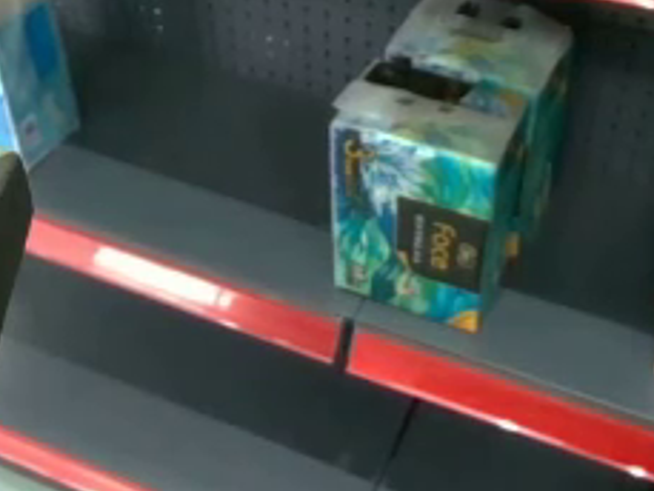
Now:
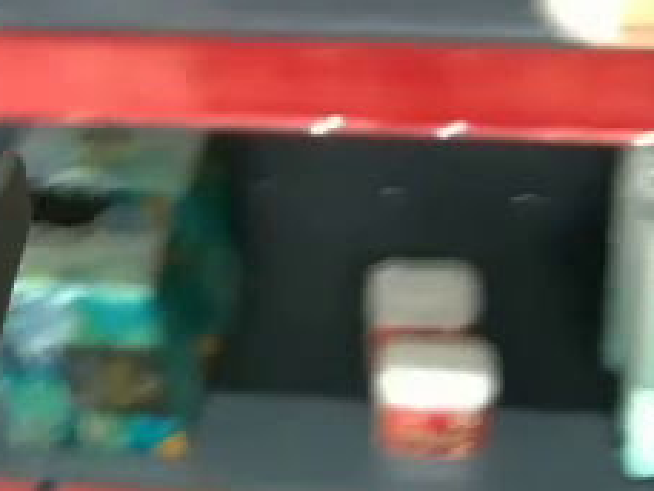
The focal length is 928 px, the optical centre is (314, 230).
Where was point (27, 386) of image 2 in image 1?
[365, 231]
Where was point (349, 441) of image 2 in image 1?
[627, 361]
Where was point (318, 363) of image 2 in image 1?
[609, 290]
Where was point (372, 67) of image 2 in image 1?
out of view
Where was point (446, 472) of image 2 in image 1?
out of view
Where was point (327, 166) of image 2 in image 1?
out of view
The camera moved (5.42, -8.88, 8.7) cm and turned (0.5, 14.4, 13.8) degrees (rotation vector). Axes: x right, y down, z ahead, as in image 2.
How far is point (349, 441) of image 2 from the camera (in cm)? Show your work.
Same point in image 1: (627, 361)
Lens distortion: small
With the camera's turn undone = (627, 361) rotated by (-0.5, -14.4, -13.8) degrees = (407, 315)
Shift in y = 315 - 441 = -126 px
Pixels from centre = 315 - 230 = 85 px
Depth = (focal length * move down - pixels from centre * move ahead) / shift = (928 * (-8.88) - 85 * 8.7) / (-126) = (-8240.64 - 739.5) / (-126) = -8980.14 / (-126) = 71.3 cm
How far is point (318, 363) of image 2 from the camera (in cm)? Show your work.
Same point in image 1: (609, 290)
Lens distortion: small
With the camera's turn undone = (609, 290) rotated by (-0.5, -14.4, -13.8) degrees = (375, 254)
Shift in y = 254 - 363 = -109 px
Pixels from centre = 254 - 230 = 24 px
Depth = (focal length * move down - pixels from centre * move ahead) / shift = (928 * (-8.88) - 24 * 8.7) / (-109) = (-8240.64 - 208.8) / (-109) = -8449.44 / (-109) = 77.5 cm
